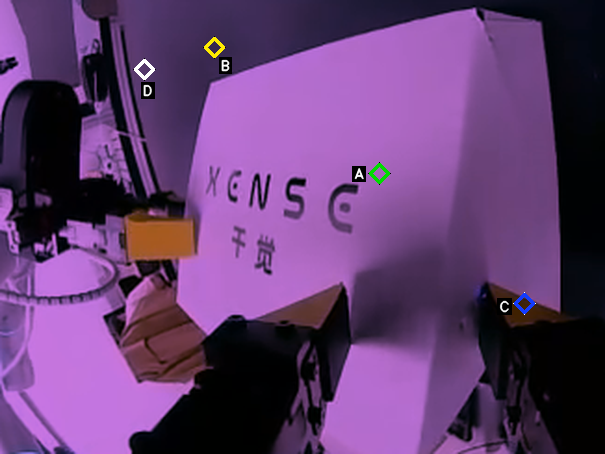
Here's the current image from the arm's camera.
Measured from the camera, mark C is 0.087 metres away.
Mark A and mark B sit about 0.264 metres from each other.
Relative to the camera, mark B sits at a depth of 0.314 metres.
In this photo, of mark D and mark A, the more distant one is mark D.
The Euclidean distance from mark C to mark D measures 0.642 metres.
